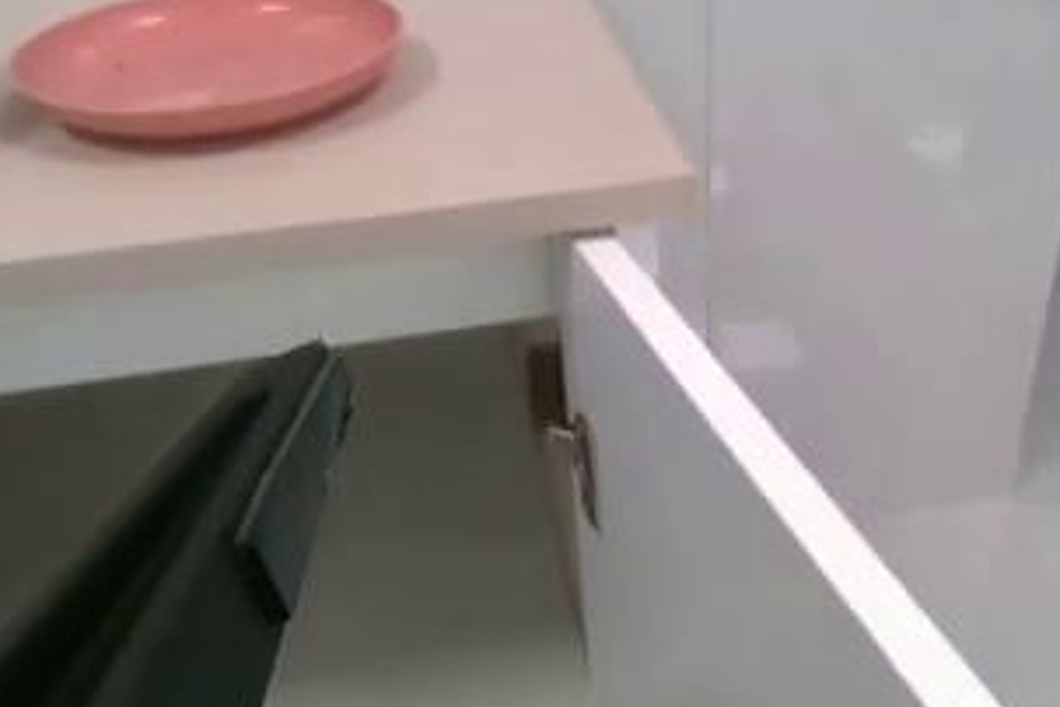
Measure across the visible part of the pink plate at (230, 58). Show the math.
Physical span ≈ 16.0 cm
Edge pixels: (20, 84), (399, 39)
Span in the image = √((399 − 20)² + (84 − 39)²) = 382 px
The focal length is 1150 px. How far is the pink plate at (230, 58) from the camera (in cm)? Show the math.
Distance from the camera = focal length × physical span ÷ span in the image = 1150 × 16.0 ÷ 382 = 48.2 cm
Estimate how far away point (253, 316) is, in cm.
45.2
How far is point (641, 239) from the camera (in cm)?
45.8
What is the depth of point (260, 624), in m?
0.10
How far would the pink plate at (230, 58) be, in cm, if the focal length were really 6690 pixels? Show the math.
Distance from the camera = focal length × physical span ÷ span in the image = 6690 × 16.0 ÷ 382 = 280.2 cm
